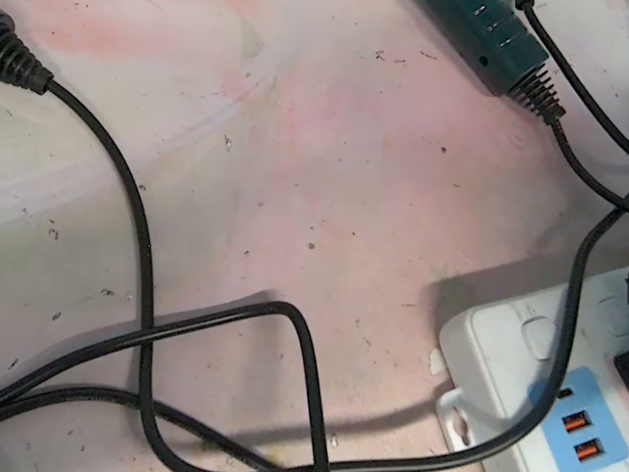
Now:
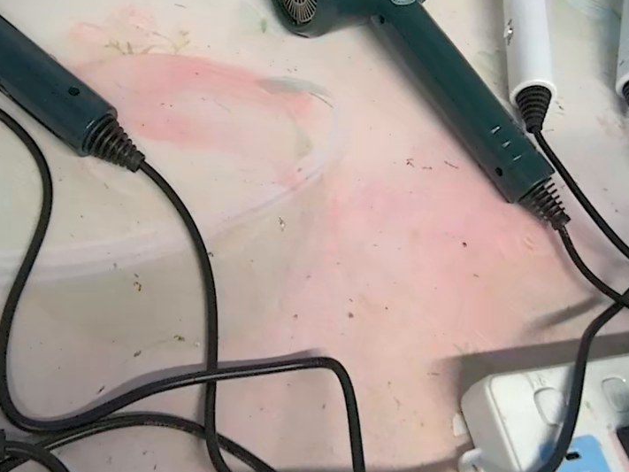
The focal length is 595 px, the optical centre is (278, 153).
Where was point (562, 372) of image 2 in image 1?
[554, 298]
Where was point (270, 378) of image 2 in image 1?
[217, 330]
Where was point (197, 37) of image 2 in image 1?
out of view
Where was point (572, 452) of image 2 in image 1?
[565, 388]
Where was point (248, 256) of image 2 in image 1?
[188, 186]
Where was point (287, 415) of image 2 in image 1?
[239, 371]
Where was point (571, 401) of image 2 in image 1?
[564, 332]
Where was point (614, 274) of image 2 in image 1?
[615, 173]
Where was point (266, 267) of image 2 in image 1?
[211, 197]
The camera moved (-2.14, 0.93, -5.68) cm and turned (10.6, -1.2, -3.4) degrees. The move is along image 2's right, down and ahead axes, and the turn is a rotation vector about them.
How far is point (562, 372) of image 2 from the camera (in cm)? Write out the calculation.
In image 1: (554, 298)
Lens distortion: small, but non-square pixels can throw off triangulation
Depth by eye ~ 29.5 cm
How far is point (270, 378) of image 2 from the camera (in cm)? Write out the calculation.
In image 1: (217, 330)
Lens distortion: small, but non-square pixels can throw off triangulation
Depth by eye ~ 28.9 cm
